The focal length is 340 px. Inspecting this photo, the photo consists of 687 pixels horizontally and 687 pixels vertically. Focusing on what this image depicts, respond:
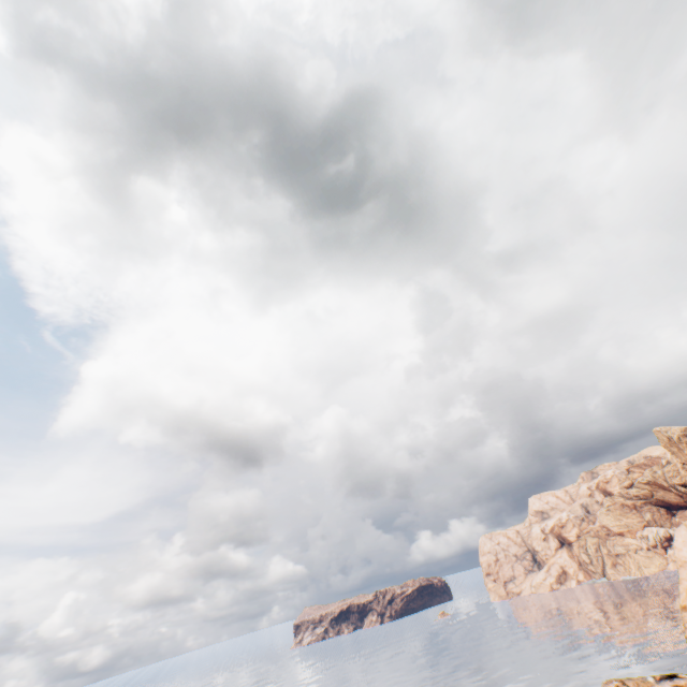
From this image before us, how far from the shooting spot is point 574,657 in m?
75.0

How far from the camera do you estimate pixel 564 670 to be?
230ft

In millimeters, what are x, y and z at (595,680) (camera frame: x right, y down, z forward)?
(45938, 61414, 62688)

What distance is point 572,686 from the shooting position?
62656mm

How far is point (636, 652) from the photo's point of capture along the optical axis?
69312mm

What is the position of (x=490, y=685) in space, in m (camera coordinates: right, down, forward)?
(31.11, 72.60, 72.94)

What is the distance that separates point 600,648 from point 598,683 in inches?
766

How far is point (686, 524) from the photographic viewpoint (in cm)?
6334

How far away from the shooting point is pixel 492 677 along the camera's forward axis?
251 feet

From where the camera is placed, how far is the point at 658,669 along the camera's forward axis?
197 feet

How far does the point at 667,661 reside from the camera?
203ft

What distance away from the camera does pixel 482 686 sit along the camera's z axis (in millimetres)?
73500

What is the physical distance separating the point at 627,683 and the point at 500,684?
74.8 meters

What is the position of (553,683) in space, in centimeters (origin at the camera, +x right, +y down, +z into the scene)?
(4028, 6522, 6594)
